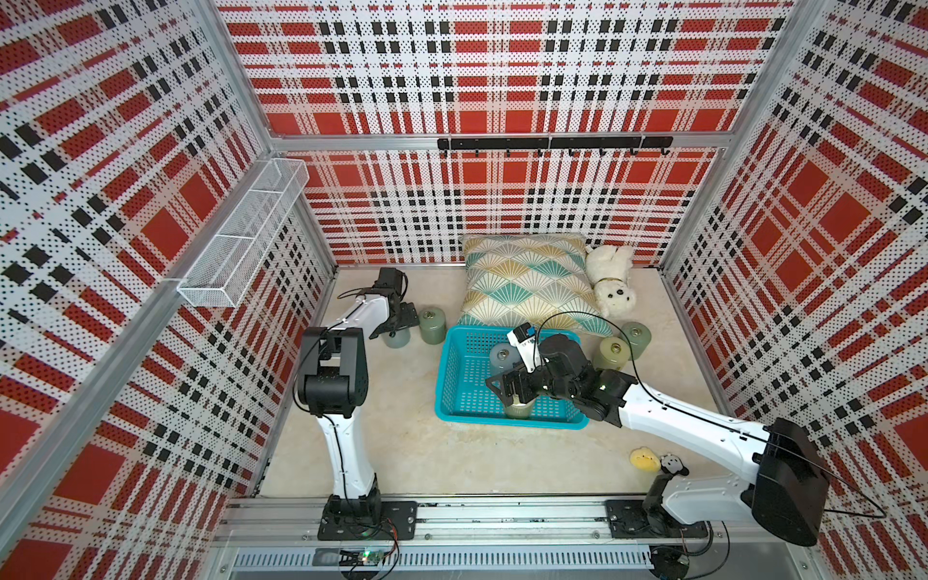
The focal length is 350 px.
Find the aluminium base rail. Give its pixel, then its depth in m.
(438, 517), 0.768 m
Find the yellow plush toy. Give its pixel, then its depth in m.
(643, 457), 0.811 m
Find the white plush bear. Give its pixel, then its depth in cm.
(609, 269), 110.3 cm
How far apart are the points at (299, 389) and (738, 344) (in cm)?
103.3
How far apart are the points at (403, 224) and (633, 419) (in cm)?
90.8
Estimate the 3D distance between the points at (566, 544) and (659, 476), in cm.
23.8
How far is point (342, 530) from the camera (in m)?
0.736
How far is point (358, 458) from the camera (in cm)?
62.4
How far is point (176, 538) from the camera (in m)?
0.644
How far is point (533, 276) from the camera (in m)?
0.981
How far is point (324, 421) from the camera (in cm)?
57.0
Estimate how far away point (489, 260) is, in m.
1.027
